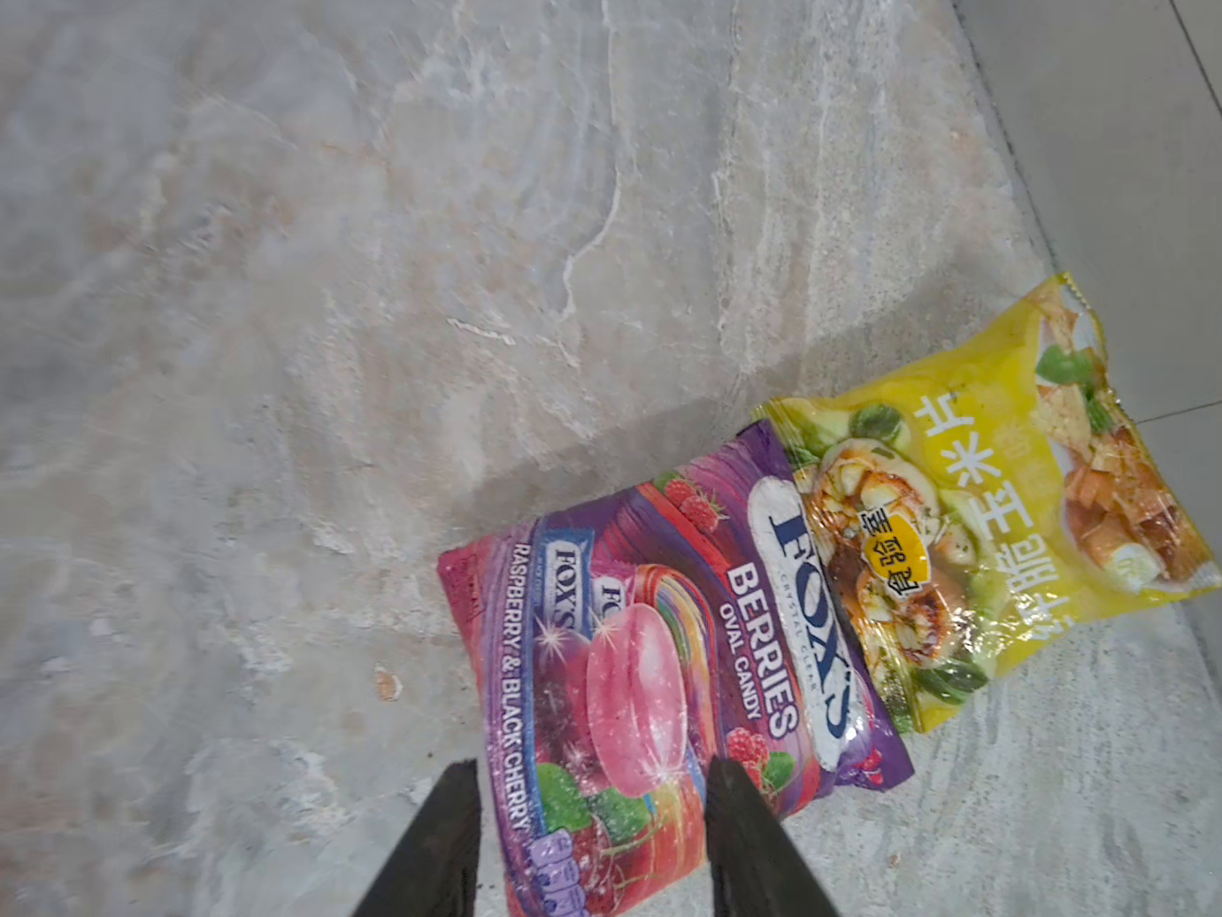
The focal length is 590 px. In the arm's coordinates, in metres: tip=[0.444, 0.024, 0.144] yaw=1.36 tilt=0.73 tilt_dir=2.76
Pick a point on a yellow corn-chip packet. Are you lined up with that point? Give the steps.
Yellow corn-chip packet: at (1002, 523)
Spot straight below the gripper: (539, 711)
Error right in the image ≈ 0.160 m
Error up in the image ≈ 0.056 m
Image right, in the arm's axes = (cos(yaw), sin(yaw)) = (cos(1.36), sin(1.36)) = (0.209, 0.978)
Image up, in the arm's axes = (-sin(yaw), cos(yaw)) = (-0.978, 0.209)
Move = error right · image right + error up · image up = 0.160 · (0.209, 0.978) + 0.056 · (-0.978, 0.209) = (-0.021, 0.168) m
Goal = tip + move = (0.444, 0.024) + (-0.021, 0.168) = (0.423, 0.192) m
Distance to move = √((-0.021)² + 0.168²) = 0.169 m
Lined up (within 0.02 m)? 0.169 ≥ 0.02, so no
